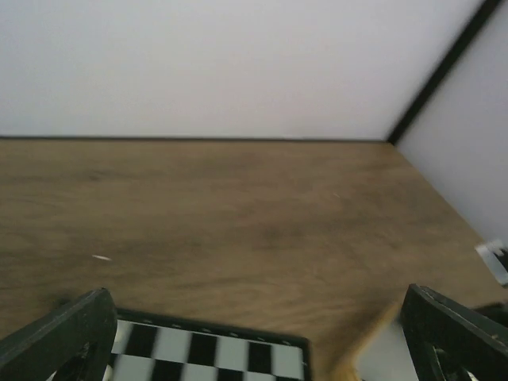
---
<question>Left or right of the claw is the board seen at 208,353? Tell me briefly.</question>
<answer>Left!</answer>
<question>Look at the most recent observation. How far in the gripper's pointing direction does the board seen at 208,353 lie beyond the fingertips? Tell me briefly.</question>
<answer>Something like 155 mm.</answer>
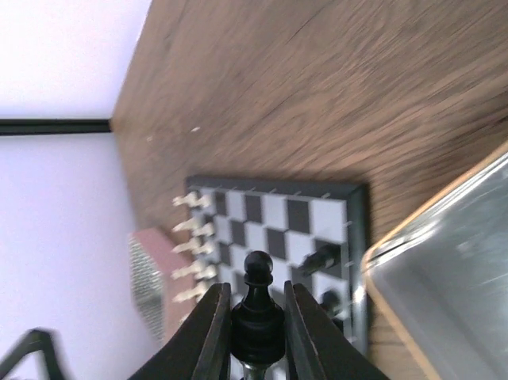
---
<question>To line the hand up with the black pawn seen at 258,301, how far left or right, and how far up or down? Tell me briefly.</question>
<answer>Just 0 mm to the right and 2 mm up.</answer>
